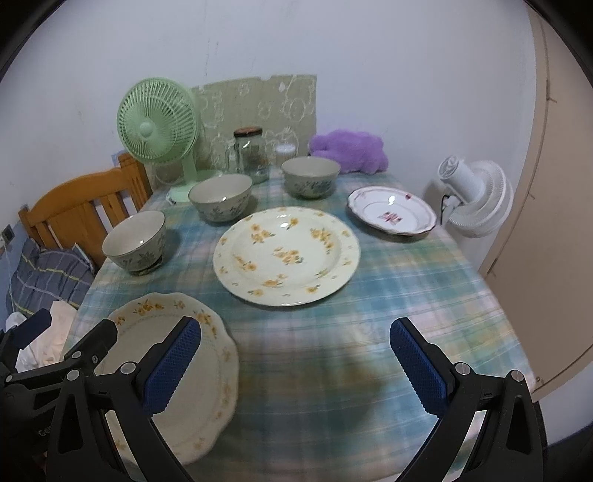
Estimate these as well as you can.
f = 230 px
Question: Estimate the distance between the camera and the white fan at (x=474, y=197). [inches] No need to be exact. Return JSON.
Answer: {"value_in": 21}

Question: Estimate the distance between the camera and the spot at pixel (x=338, y=146). [inches] No need to be exact. Return JSON.
Answer: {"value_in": 22}

Question: Estimate the distance between the camera and the round yellow-flowered plate at (x=287, y=256). [inches] No need to be exact. Return JSON.
Answer: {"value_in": 13}

Question: Estimate the distance between the camera and the small pink-patterned plate at (x=393, y=215). [inches] No need to be exact. Return JSON.
Answer: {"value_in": 17}

Question: Estimate the distance between the camera and the checked tablecloth at (x=389, y=297). [inches] No need to be exact. Return JSON.
Answer: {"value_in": 11}

Question: Estimate the distance between the camera and the spot at pixel (x=346, y=343). [inches] No need to be exact. Return JSON.
Answer: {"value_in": 9}

